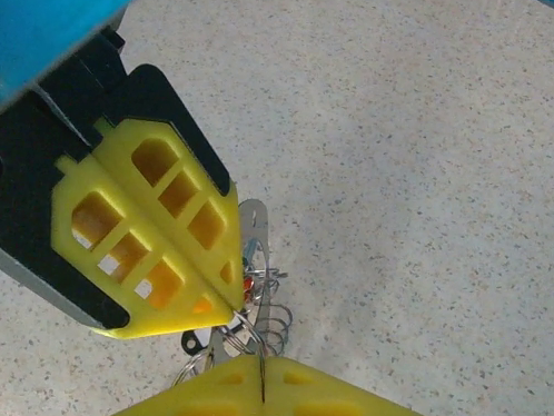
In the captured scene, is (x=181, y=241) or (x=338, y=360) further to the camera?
(x=338, y=360)

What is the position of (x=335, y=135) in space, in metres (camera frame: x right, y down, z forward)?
(0.051, -0.064, 0.389)

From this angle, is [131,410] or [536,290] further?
[536,290]

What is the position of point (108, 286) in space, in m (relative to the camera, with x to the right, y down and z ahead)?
(-0.037, 0.017, 0.093)

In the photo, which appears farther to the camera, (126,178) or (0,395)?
(0,395)

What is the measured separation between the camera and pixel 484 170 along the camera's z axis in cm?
36.3

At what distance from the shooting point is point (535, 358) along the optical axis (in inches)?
10.98

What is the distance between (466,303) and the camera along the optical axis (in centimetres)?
30.0

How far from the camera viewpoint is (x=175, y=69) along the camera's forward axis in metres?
0.444

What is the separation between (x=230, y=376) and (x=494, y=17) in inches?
20.56

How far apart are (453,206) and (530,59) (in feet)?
0.674

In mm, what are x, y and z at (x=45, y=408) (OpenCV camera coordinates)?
(-147, 127, 265)

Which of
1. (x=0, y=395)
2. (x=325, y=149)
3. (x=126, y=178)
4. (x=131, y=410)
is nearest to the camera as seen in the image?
(x=131, y=410)

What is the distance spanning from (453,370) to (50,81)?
27.8 centimetres

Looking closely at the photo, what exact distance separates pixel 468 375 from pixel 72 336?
0.858ft

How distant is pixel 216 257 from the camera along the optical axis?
115 mm

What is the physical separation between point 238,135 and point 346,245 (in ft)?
0.466

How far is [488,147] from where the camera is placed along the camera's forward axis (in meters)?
0.377

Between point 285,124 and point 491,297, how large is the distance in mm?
218

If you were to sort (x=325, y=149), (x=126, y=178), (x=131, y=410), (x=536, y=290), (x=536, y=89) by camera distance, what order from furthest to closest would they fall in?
(x=536, y=89)
(x=325, y=149)
(x=536, y=290)
(x=126, y=178)
(x=131, y=410)

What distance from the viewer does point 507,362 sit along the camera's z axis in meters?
0.278

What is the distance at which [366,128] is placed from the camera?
0.392m

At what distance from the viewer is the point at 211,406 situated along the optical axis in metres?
0.070
